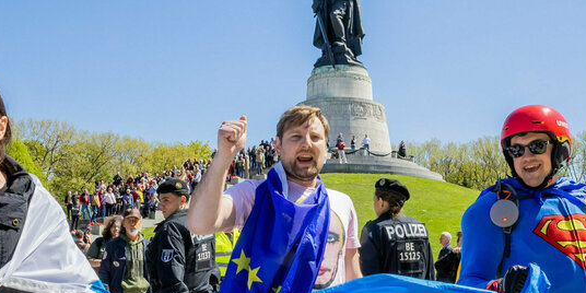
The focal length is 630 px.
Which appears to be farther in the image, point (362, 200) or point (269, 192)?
point (362, 200)

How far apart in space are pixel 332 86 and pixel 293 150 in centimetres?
3373

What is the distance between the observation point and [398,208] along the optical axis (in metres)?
6.61

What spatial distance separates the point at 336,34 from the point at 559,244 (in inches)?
1359

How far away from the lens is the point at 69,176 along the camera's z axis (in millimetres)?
59597

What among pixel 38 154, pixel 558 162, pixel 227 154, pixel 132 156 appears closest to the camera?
pixel 227 154

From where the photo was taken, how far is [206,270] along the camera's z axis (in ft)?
20.4

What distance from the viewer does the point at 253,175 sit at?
32.0 m

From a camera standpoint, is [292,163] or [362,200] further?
[362,200]

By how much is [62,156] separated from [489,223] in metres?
60.9

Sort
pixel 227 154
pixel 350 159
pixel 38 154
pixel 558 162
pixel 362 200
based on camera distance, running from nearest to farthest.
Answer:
1. pixel 227 154
2. pixel 558 162
3. pixel 362 200
4. pixel 350 159
5. pixel 38 154

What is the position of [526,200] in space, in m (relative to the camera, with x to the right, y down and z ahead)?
(1.28, 0.30, 3.46)

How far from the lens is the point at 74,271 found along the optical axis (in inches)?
101

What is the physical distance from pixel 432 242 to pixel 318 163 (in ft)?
58.1

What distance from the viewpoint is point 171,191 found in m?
6.43

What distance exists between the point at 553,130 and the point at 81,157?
62088mm

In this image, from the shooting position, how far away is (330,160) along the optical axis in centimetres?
3147

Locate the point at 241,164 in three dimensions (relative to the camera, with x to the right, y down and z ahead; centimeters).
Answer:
(-265, 92, 3195)

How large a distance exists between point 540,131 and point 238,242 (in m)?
1.78

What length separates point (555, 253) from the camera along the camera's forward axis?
3.25 meters

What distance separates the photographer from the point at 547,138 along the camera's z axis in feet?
11.5

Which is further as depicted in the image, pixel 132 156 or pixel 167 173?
pixel 132 156

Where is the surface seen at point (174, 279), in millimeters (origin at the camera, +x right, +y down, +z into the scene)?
(-1118, 1253, 5878)
